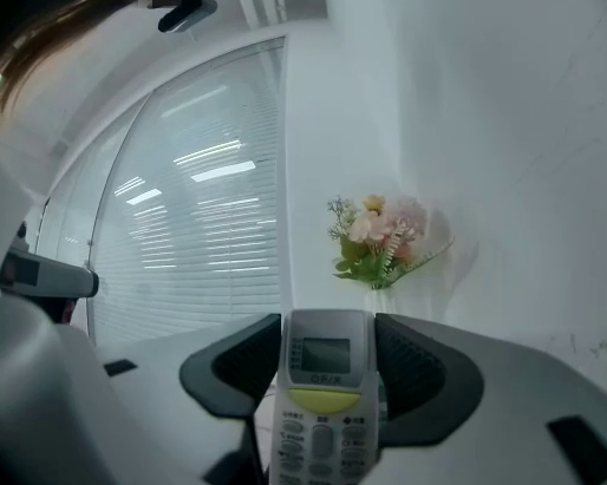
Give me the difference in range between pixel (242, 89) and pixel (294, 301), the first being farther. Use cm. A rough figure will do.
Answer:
26 cm
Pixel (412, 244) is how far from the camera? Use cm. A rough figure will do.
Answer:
22 cm
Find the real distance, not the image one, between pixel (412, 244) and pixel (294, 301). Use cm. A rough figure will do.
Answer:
26 cm
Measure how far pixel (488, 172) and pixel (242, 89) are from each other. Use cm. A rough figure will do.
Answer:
93 cm
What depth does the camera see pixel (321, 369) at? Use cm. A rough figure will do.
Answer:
8 cm
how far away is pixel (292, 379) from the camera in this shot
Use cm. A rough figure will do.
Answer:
8 cm
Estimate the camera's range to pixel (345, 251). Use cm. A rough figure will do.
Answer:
28 cm
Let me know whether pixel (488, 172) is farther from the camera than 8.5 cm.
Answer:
Yep
